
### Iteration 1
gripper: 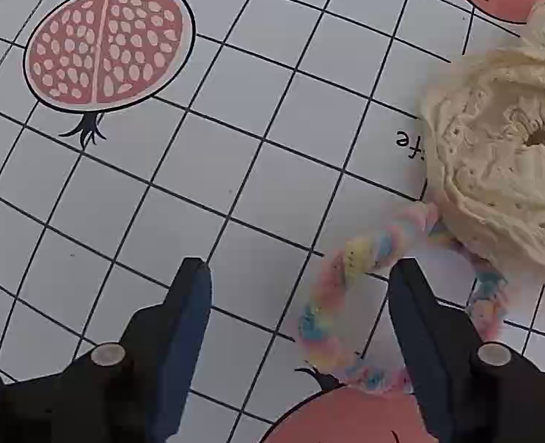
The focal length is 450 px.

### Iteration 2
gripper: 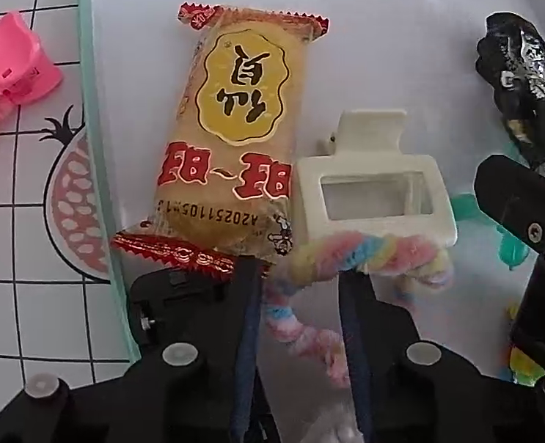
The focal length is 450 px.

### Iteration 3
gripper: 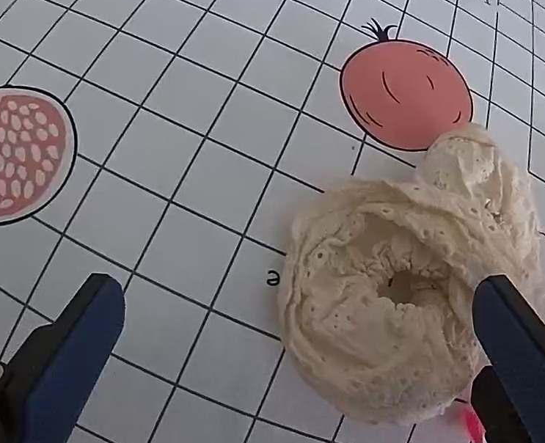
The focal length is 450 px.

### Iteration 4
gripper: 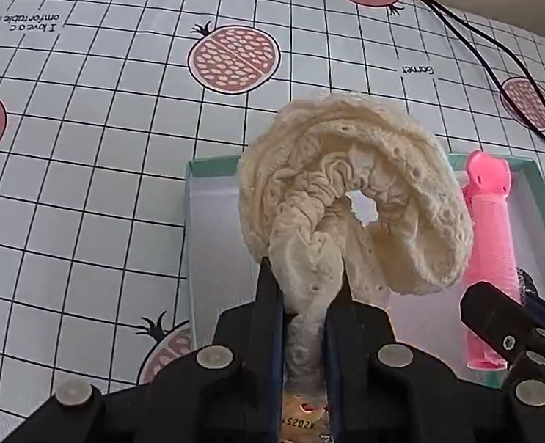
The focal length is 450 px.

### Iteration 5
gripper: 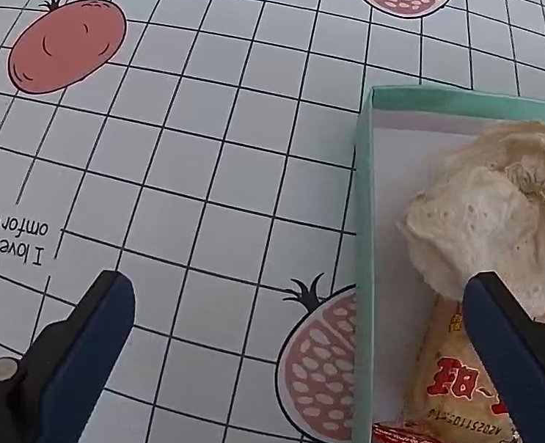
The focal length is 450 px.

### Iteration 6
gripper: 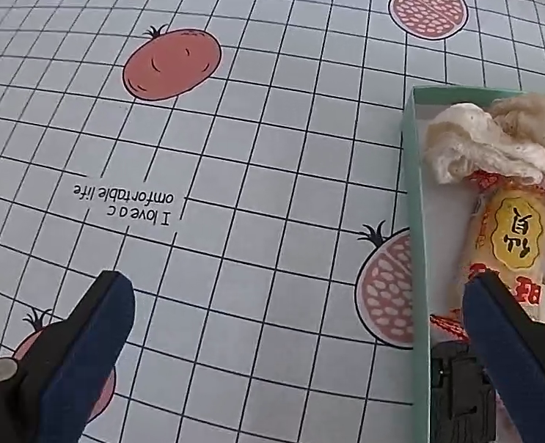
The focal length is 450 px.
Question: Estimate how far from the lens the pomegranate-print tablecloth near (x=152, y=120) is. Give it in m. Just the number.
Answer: 0.281

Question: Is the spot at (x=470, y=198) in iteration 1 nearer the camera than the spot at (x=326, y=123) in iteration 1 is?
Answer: Yes

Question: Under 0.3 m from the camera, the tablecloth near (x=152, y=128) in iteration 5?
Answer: Yes

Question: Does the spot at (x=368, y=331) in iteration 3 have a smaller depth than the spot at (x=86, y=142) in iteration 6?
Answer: Yes

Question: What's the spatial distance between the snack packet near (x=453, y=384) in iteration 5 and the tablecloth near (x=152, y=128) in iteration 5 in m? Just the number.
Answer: 0.165

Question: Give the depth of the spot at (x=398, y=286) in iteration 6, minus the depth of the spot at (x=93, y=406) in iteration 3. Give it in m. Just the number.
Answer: 0.098

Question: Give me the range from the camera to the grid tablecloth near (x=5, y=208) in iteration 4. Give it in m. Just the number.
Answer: 0.230

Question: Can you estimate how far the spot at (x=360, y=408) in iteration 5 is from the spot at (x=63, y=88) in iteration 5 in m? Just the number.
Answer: 0.200

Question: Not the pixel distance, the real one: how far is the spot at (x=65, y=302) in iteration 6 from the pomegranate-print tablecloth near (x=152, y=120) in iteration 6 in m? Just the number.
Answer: 0.127

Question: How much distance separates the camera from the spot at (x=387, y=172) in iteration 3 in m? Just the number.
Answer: 0.185

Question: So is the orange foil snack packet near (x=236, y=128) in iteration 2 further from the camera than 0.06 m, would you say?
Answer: Yes

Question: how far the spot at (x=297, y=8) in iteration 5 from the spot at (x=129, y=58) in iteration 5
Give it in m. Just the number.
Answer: 0.094

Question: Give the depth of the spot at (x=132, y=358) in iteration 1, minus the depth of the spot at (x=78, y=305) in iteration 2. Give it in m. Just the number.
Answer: -0.076

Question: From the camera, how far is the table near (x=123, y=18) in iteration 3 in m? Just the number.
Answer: 0.181

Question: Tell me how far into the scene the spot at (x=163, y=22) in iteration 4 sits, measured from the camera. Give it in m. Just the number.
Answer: 0.310

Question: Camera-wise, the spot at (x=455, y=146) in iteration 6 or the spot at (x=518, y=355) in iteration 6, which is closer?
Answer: spot at (x=518, y=355) in iteration 6

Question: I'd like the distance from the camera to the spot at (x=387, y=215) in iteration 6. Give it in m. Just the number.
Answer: 0.250

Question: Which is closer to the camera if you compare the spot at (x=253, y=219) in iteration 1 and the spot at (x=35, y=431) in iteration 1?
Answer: spot at (x=35, y=431) in iteration 1

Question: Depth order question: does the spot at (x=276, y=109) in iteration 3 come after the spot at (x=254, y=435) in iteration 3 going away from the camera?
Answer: Yes

